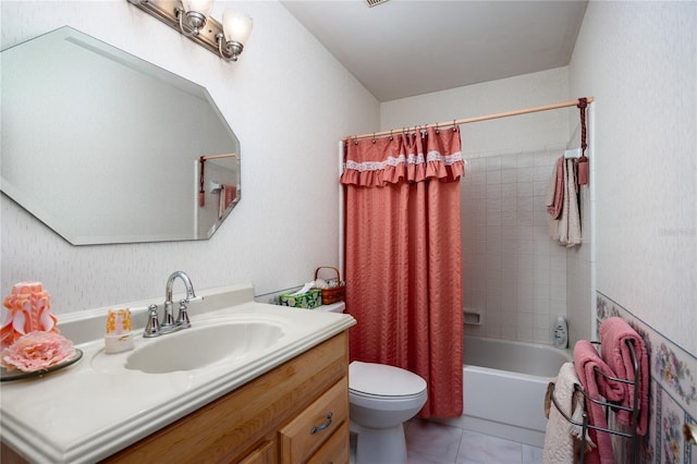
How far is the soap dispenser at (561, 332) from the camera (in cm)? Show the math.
Edges: (560, 316), (560, 348)
Real span ≈ 23.0 cm
Span in pixels = 348 − 316 = 32 px
Focal length ≈ 330 px
Depth = focal length × real span / span in pixels = 330 × 23.0 / 32 = 237.2 cm
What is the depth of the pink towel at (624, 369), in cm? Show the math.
Edges: (614, 316), (644, 435)
Real span ≈ 37.2 cm
Span in pixels = √((644 − 614)² + (435 − 316)²) = 123 px
Depth = focal length × real span / span in pixels = 330 × 37.2 / 123 = 99.8 cm
